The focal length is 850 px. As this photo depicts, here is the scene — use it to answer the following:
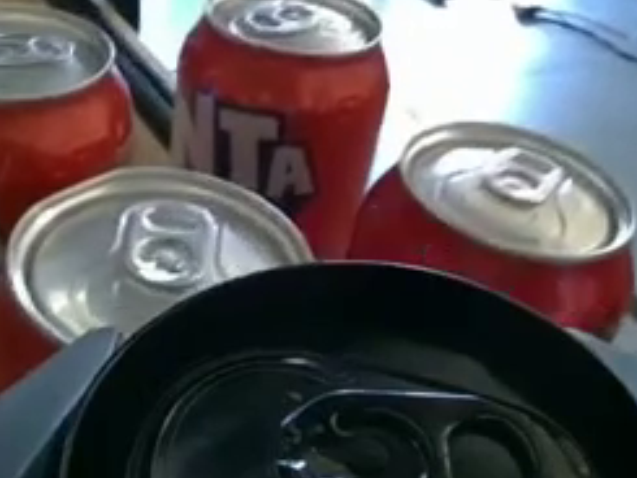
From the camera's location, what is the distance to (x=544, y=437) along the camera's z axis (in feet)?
0.284

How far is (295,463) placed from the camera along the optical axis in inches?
3.07

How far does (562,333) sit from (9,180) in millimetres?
140

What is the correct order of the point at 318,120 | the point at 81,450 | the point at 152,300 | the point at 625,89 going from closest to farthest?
1. the point at 81,450
2. the point at 152,300
3. the point at 318,120
4. the point at 625,89

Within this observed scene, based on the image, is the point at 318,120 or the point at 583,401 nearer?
the point at 583,401

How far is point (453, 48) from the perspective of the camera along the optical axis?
117.38 inches

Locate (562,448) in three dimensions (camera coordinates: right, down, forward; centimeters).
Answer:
(2.5, 2.1, 8.7)

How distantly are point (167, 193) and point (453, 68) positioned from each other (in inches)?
109.24

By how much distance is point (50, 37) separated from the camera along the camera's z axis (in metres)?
0.215

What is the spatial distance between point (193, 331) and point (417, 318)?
0.025m

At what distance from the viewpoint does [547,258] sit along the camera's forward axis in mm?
173

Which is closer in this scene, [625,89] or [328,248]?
[328,248]

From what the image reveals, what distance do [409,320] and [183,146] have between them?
0.169 meters

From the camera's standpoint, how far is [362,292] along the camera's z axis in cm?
9.7

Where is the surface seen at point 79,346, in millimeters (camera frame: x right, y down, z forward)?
(-27, 12, 96)

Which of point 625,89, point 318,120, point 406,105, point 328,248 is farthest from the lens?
point 625,89

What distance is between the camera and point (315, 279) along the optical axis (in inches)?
3.79

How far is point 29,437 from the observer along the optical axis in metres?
0.072

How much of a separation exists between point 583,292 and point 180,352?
11.0 centimetres

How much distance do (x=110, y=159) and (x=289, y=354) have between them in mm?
128

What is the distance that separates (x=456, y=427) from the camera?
0.271ft

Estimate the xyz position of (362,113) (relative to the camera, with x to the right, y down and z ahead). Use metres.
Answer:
(0.013, -0.037, 0.245)
